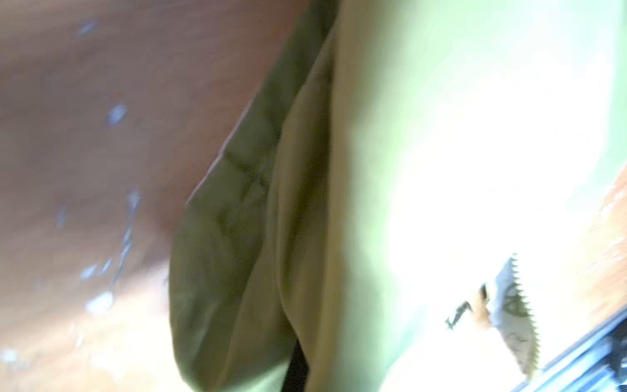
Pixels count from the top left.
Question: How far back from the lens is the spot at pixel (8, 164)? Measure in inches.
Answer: 4

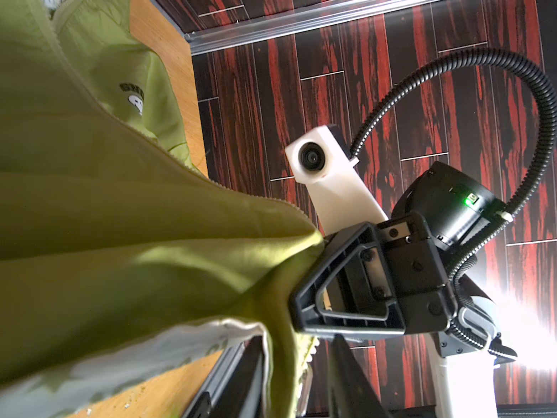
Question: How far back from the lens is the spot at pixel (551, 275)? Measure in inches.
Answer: 21

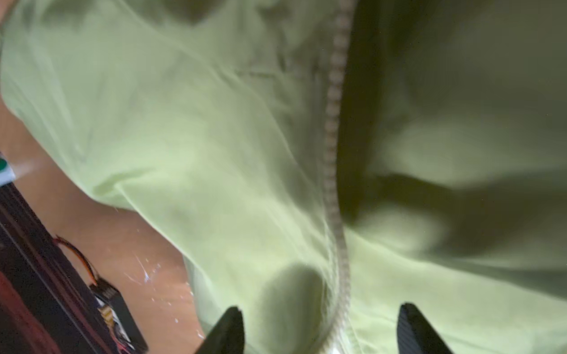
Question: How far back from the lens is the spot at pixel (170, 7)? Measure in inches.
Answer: 4

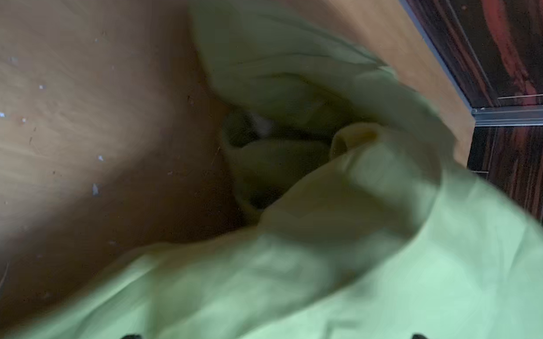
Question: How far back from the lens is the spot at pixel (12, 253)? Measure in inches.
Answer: 7

